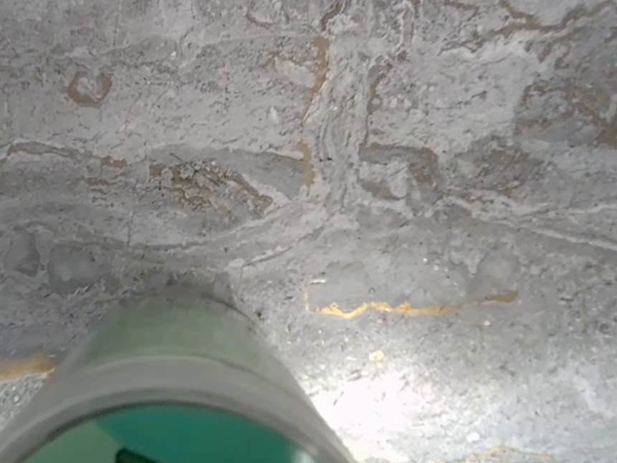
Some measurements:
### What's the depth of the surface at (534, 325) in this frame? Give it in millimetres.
187mm

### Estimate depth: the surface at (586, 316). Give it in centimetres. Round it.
19cm

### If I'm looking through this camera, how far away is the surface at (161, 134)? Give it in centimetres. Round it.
15cm

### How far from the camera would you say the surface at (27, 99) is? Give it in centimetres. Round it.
14cm

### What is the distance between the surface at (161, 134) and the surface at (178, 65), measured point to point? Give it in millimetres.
22mm

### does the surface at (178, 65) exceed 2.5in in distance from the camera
yes

